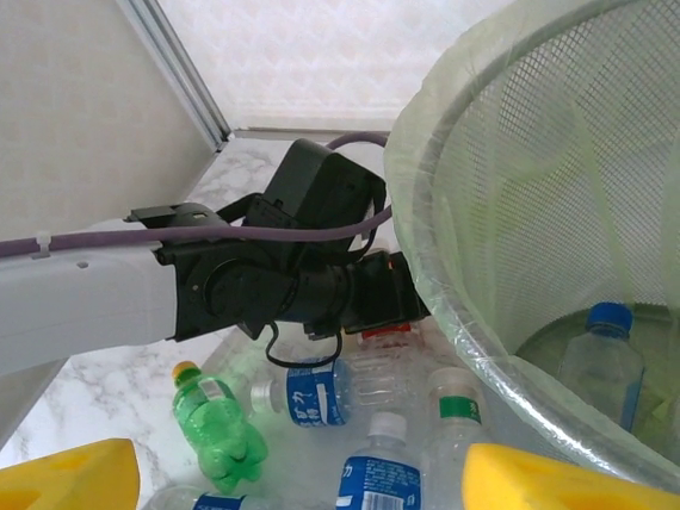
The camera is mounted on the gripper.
Query: Is a leftward sweep from the image centre the one that risks meeting the blue-capped bottle near (x=603, y=359)?
Result: no
Query: If a curtain were drawn across the photo starting from the right edge, would the blue-capped bottle near (x=603, y=359) be hidden before the centre is?
Result: yes
